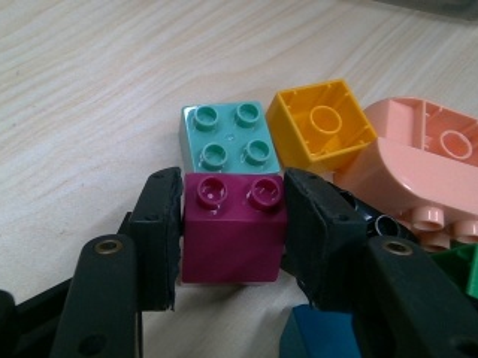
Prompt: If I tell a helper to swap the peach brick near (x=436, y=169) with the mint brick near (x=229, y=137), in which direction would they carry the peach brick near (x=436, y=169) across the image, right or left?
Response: Left

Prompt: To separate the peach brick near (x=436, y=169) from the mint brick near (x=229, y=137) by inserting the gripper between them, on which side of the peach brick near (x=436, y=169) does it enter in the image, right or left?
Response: Left

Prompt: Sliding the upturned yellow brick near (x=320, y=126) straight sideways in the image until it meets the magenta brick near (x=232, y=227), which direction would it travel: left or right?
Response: Left

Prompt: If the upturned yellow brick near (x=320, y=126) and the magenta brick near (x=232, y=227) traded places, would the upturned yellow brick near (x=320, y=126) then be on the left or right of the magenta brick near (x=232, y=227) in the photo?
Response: Left

